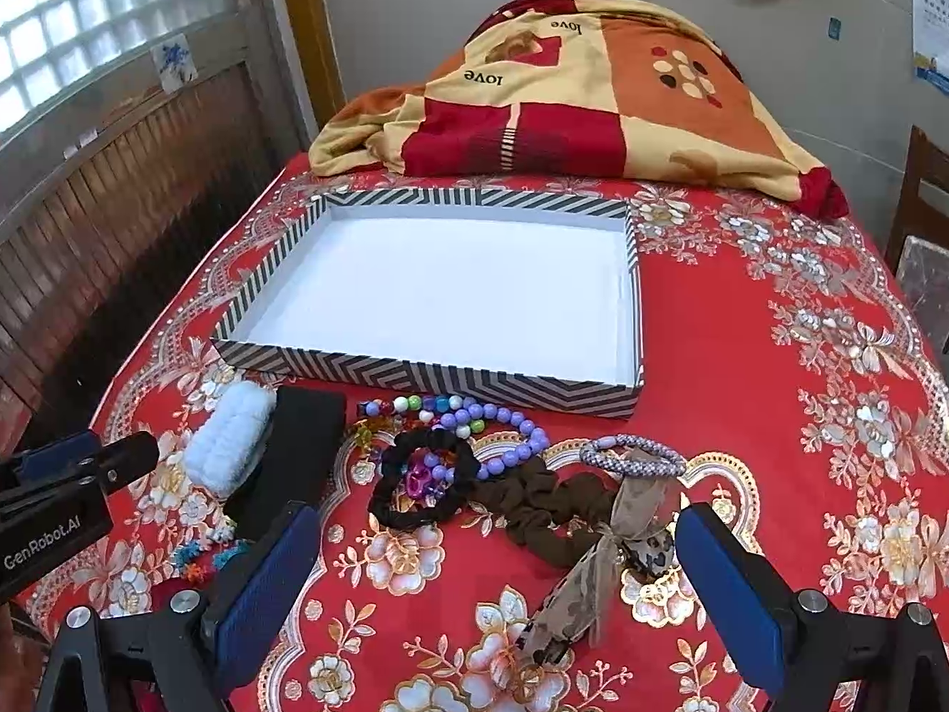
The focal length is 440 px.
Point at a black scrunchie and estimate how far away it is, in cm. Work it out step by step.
Pixel: (437, 439)
Edges: (413, 529), (439, 428)
Apparent size = sqrt((439 - 413)^2 + (529 - 428)^2) = 104 px
True size ≈ 6.1 cm
Distance from the camera = focal length * true size / apparent size = 440 * 6.1 / 104 = 25.8 cm
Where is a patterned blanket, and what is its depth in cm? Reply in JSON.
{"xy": [567, 81], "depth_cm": 49.0}
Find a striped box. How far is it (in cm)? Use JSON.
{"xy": [587, 397], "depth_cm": 26.6}
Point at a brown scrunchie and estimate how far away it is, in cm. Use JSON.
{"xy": [528, 494], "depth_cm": 23.4}
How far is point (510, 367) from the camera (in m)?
0.312
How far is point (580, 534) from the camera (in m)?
0.217
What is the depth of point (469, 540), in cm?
24.1
